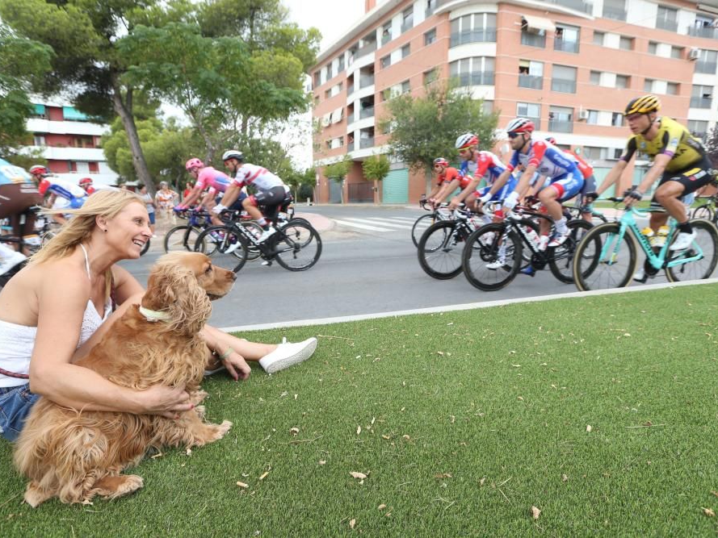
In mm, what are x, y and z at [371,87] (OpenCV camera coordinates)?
(1213, -17938, 42034)

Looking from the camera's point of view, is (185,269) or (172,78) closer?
(185,269)

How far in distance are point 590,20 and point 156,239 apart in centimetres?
3691

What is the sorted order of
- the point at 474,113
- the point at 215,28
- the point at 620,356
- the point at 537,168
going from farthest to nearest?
the point at 474,113
the point at 215,28
the point at 537,168
the point at 620,356

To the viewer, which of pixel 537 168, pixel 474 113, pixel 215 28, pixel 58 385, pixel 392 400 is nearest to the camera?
pixel 58 385

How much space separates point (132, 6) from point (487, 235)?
49.3 ft

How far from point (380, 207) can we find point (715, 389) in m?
29.5

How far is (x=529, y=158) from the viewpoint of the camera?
19.7 feet

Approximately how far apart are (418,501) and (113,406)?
1339 millimetres

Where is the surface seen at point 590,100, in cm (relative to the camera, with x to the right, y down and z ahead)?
(1872, -1363, 3445)

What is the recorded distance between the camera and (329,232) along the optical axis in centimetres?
1439

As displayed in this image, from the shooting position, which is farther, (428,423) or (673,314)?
(673,314)

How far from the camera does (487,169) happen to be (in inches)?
295

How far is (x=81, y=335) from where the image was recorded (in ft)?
6.76

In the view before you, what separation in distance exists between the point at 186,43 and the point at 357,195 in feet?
117

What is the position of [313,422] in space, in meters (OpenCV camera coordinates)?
(-0.25, 0.86, 2.40)

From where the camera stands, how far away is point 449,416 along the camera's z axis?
7.92 ft

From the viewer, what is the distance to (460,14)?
32.4 meters

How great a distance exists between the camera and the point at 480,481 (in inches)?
74.2

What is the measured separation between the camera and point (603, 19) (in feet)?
111

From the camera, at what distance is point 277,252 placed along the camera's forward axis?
25.6 feet

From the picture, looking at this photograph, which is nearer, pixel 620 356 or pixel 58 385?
pixel 58 385

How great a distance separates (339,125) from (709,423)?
49.7 m
